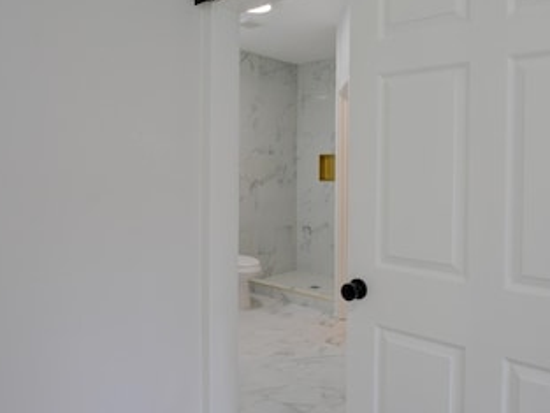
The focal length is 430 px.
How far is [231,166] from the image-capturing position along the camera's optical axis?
6.89 feet

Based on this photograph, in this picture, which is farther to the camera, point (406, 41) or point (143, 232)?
point (143, 232)

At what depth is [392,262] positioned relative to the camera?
4.31ft

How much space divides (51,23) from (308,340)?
2809 mm

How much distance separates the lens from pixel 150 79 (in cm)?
187

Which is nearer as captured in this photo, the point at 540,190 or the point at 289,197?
the point at 540,190

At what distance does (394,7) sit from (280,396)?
2.29 meters

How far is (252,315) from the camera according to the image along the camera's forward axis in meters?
4.29

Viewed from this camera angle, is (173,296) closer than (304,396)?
Yes

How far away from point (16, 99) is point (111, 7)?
0.50 meters

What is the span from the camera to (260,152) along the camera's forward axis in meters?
5.07

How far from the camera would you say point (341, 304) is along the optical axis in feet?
12.9

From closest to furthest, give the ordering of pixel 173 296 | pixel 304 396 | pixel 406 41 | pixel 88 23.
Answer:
pixel 406 41, pixel 88 23, pixel 173 296, pixel 304 396

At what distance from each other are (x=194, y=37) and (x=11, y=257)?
1125mm

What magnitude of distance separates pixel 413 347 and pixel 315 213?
4.02m

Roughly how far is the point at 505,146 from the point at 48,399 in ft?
5.70

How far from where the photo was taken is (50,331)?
1.71 metres

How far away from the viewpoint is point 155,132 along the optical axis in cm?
191

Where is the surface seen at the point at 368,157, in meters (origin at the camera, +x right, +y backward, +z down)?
(0.31, -1.33, -0.16)

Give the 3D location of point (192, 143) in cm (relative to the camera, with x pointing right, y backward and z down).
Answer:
(-35, -203, -30)

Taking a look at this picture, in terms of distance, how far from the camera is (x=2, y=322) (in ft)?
5.28

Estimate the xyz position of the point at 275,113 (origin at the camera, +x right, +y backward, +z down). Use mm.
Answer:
(47, -5163, -1140)

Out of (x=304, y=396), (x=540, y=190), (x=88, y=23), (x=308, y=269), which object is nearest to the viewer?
(x=540, y=190)
